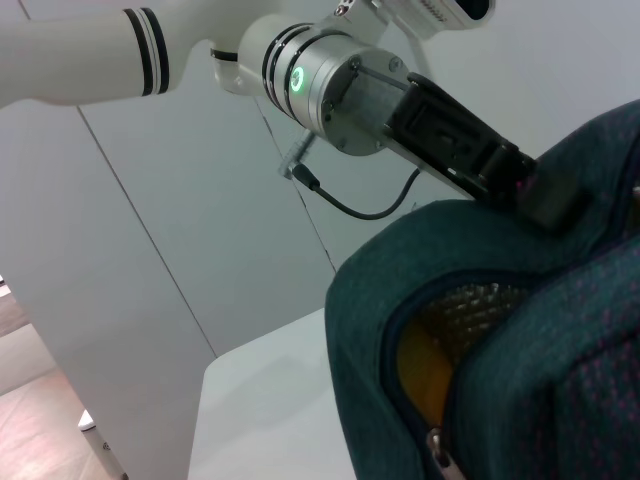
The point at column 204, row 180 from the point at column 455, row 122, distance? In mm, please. About 1080 millimeters
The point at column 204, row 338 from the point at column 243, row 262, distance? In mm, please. About 204 millimeters
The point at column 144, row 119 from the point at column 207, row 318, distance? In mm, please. About 464 millimeters
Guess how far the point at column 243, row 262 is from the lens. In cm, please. About 137.5 centimeters
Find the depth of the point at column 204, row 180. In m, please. About 1.309 meters
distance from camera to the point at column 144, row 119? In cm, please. About 125.7 centimeters
